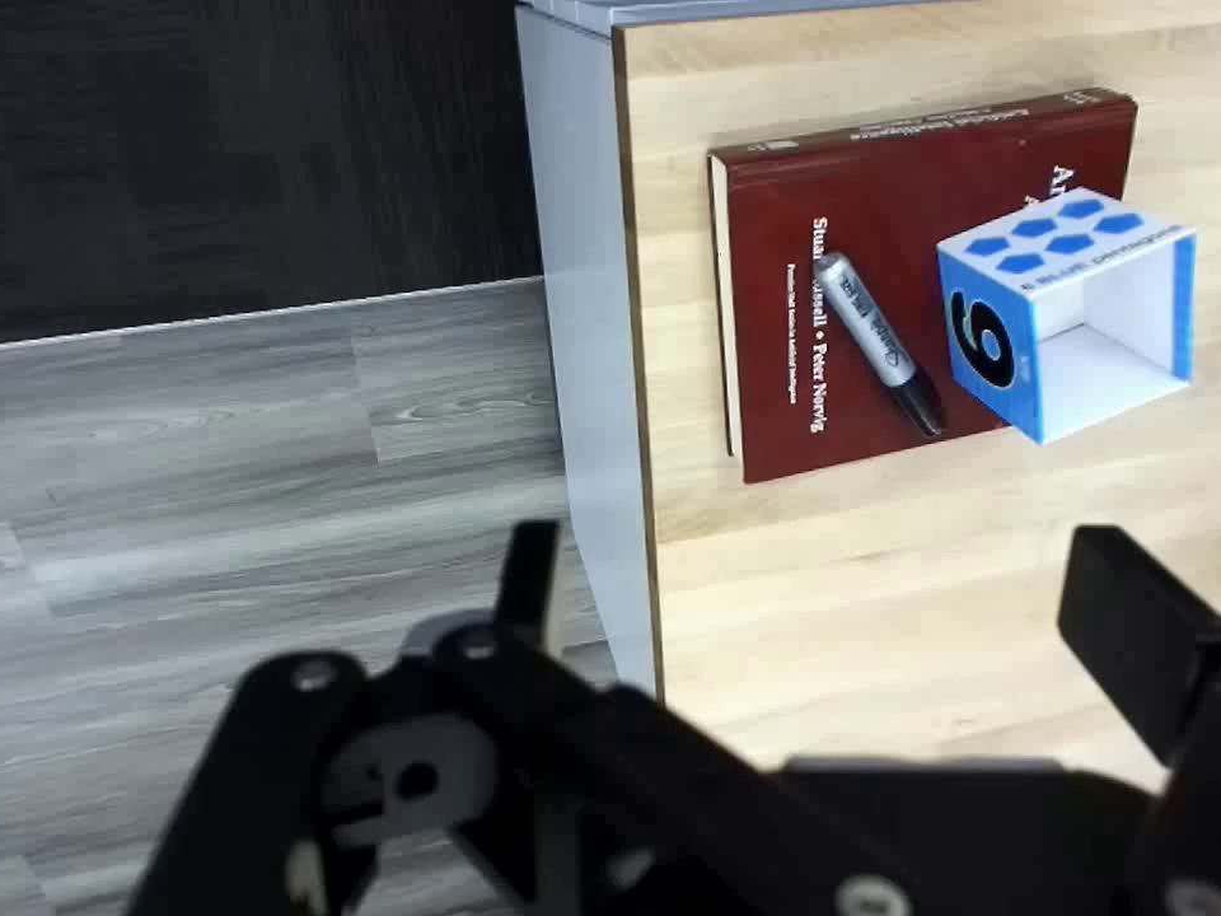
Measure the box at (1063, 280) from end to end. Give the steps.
True size ≈ 12.5 cm
Edge pixels: (1033, 204), (1117, 413)
Size in pixels = √((1117 - 1033)² + (413 - 204)²) = 225 px
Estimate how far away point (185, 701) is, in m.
1.636
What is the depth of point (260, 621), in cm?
159.6
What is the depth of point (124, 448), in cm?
139.9
